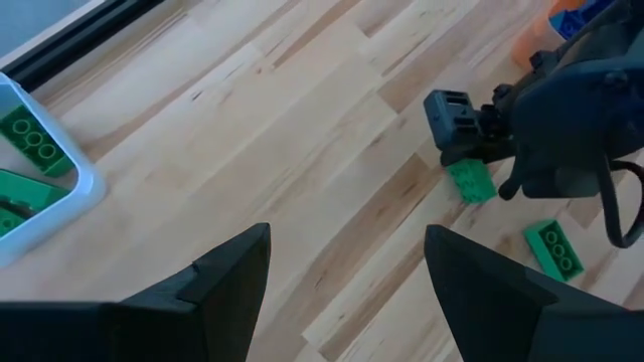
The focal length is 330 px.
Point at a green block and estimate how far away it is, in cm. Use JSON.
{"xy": [553, 250], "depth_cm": 36.6}
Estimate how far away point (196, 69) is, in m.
0.353
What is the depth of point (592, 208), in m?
0.407
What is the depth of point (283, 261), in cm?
33.6
